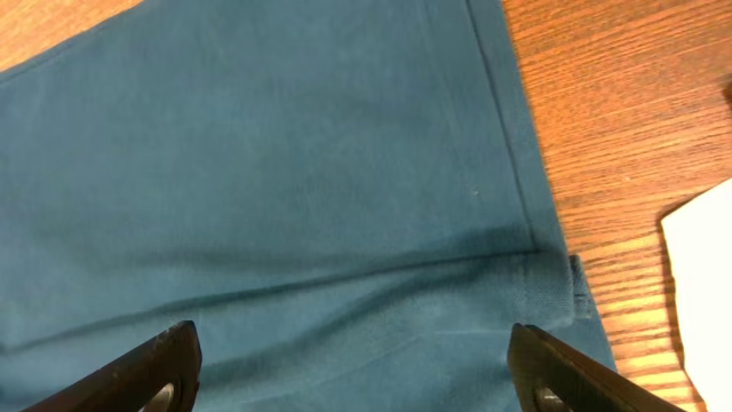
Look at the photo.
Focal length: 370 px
The gripper needs to line up with the blue cloth seen at [272, 181]; what side-to-side move does that take, in mm? Tell me briefly.
51 millimeters to the left or so.
How much approach distance remains between the fingertips and the blue cloth seen at [272, 181], in mm? Tell me briefly.
122 millimeters along the approach axis.
